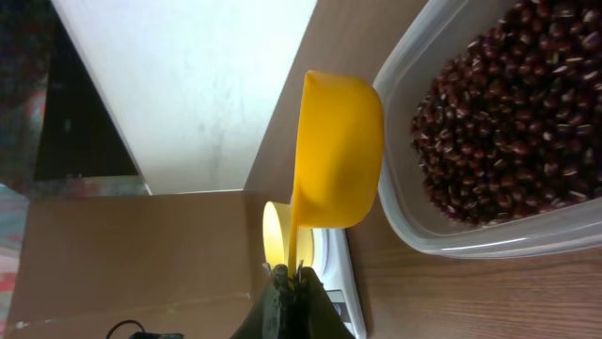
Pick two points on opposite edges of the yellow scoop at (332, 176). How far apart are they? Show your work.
Real size ~ 3.0 cm
Endpoints: (295, 171), (377, 183)
Size in pixels = sqrt((377 - 295)**2 + (183 - 171)**2) = 83 px
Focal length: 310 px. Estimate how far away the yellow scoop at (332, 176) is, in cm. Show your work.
Depth = focal length * real size / size in pixels = 310 * 3.0 / 83 = 11.2 cm
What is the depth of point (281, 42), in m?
0.556
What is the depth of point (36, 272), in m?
1.016
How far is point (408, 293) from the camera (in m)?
0.286
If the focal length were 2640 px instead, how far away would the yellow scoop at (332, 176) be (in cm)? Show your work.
Depth = focal length * real size / size in pixels = 2640 * 3.0 / 83 = 95.4 cm
